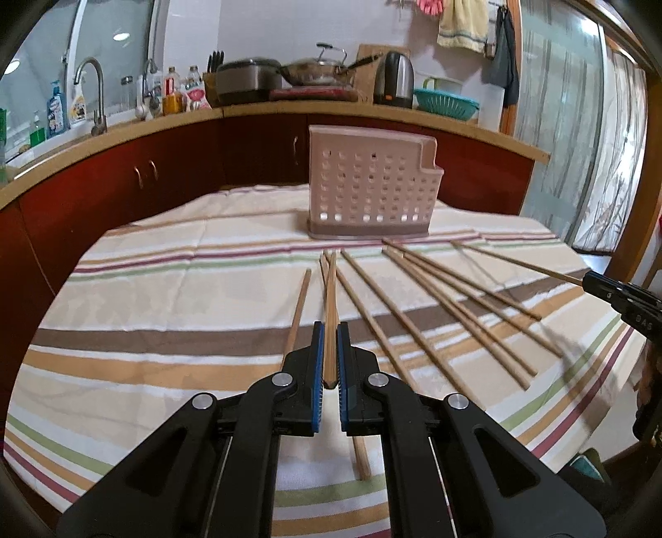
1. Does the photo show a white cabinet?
No.
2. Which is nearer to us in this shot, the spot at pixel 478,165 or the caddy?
The caddy.
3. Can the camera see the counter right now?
Yes.
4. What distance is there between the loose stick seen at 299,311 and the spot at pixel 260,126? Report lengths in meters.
0.791 m.
